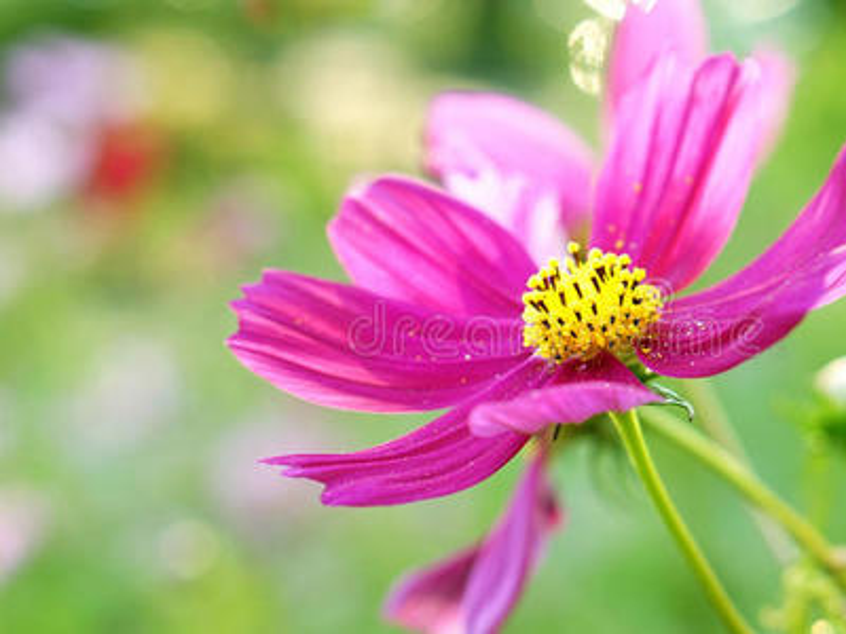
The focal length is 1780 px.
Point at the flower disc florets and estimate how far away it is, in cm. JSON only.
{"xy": [586, 305], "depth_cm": 18.6}
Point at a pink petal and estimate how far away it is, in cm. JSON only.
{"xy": [366, 347], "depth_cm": 17.7}
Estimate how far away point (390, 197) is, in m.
0.187
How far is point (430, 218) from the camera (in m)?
0.188
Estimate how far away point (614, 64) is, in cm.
20.3
